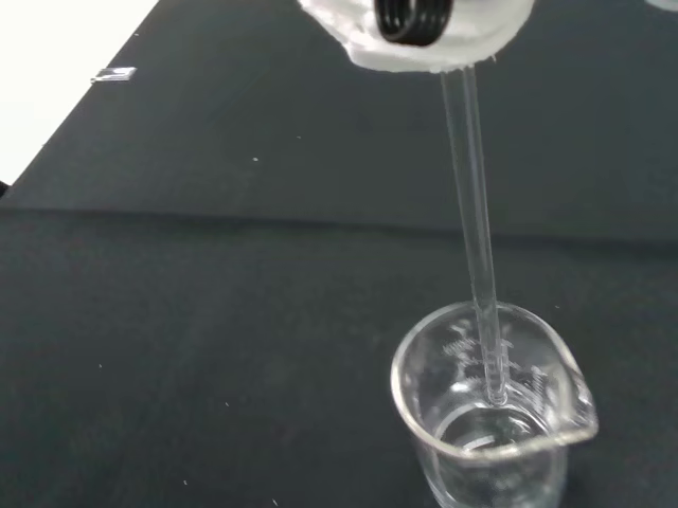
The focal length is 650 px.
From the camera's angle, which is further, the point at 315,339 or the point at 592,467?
the point at 315,339

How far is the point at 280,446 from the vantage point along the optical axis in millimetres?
354

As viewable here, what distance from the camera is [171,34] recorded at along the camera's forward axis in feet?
2.247

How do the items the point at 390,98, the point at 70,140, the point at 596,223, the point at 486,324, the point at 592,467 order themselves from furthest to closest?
the point at 70,140, the point at 390,98, the point at 596,223, the point at 592,467, the point at 486,324

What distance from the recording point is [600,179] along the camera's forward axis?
42.6cm

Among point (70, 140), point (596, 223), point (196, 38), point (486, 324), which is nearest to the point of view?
point (486, 324)

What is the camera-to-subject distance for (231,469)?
13.84 inches

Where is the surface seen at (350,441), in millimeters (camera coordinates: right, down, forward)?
(4, 100, 347)

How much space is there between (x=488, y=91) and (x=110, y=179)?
12.48 inches

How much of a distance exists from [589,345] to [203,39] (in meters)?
0.494

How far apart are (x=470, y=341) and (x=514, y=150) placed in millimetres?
218

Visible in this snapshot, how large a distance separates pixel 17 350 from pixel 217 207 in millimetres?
168

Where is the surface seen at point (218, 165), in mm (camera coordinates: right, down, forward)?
(-100, -73, 525)

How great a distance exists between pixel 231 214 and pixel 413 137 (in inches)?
5.92

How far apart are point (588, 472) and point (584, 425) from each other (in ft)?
0.309

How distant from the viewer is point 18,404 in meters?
0.412

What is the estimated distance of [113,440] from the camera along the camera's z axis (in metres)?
0.379

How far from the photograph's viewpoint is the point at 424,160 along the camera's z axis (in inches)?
18.69

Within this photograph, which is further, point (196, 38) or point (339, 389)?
point (196, 38)

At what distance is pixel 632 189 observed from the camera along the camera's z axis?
16.30 inches

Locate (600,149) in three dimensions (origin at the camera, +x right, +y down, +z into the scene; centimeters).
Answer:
(17.5, -7.2, 44.2)

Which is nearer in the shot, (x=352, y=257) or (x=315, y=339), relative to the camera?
(x=315, y=339)

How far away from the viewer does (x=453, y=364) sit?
0.294 meters
